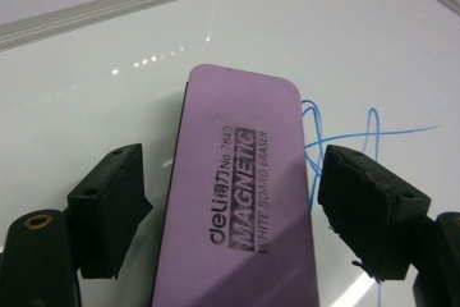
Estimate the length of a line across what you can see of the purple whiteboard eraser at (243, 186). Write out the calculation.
Physical size ~ 4.5 cm
Endpoints: (170, 186), (307, 186)
Size in pixels = 307 - 170 = 137 px
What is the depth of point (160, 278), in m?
0.07
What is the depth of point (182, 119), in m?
0.10
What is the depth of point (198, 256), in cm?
7.8
